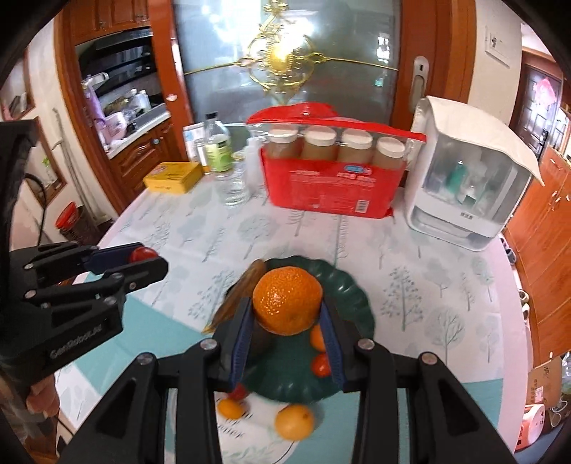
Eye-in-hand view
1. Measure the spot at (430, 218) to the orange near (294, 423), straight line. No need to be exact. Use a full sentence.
The real-world distance between the spot at (430, 218) and the orange near (294, 423) is approximately 46 cm.
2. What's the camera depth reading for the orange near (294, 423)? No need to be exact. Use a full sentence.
The distance between the lens and the orange near (294, 423) is 20 cm.
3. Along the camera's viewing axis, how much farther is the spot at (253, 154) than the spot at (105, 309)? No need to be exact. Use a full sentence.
The extra depth of the spot at (253, 154) over the spot at (105, 309) is 43 cm.
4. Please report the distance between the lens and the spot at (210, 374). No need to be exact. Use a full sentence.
As far as I can tell, the spot at (210, 374) is 7 cm from the camera.
